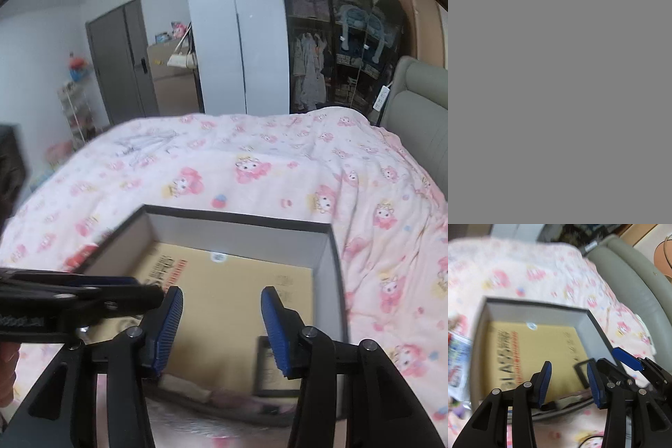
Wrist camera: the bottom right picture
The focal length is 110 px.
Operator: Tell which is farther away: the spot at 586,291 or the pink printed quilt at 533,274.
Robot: It's the spot at 586,291.
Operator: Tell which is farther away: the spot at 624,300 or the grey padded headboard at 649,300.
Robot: It's the spot at 624,300.
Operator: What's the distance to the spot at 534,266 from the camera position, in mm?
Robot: 452 millimetres from the camera.
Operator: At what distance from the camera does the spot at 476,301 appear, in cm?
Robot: About 33.5 centimetres.
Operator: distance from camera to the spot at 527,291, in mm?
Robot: Close to 412 millimetres.
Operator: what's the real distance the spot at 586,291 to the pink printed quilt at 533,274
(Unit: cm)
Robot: roughly 33.1 centimetres
